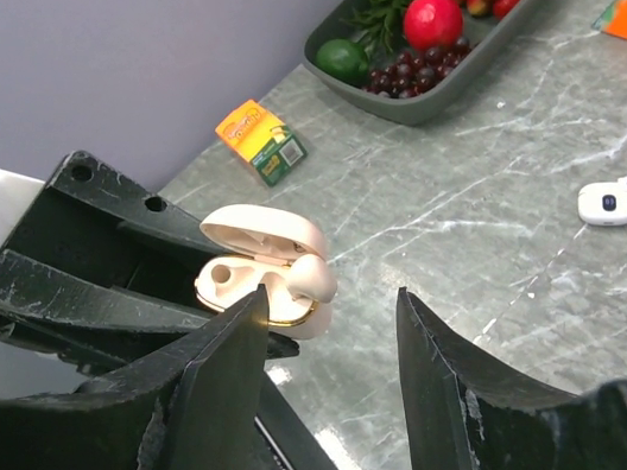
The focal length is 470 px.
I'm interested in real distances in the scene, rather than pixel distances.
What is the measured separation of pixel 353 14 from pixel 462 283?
0.457 m

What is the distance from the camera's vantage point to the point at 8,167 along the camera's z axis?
636 millimetres

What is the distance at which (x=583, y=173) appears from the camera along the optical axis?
1.602 feet

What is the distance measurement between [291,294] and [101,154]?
622mm

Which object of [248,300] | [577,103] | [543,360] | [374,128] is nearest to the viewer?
[248,300]

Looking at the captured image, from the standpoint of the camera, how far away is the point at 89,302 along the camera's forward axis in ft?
0.632

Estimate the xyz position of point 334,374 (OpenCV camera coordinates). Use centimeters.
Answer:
(2.2, 14.8, 49.2)

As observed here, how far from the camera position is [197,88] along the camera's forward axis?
28.68 inches

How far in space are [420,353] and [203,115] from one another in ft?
2.374

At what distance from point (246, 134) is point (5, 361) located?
0.475 meters

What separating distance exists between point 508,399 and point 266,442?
0.471m

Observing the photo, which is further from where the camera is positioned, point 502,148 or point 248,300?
point 502,148

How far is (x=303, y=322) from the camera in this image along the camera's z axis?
0.171 meters

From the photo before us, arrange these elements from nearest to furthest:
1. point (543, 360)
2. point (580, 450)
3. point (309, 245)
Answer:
point (580, 450)
point (309, 245)
point (543, 360)

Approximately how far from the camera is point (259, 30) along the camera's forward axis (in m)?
0.734

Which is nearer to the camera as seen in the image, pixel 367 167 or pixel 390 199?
pixel 390 199

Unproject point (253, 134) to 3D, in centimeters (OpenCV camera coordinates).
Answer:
(-8.2, -13.8, 65.4)

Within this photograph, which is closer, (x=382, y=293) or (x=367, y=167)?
(x=382, y=293)

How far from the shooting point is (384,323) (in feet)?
1.629

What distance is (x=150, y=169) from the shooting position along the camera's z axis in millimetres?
756

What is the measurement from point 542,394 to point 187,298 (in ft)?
0.656

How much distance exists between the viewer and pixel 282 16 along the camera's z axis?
2.435ft

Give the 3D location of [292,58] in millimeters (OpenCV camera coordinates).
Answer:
(-34, -298, 796)
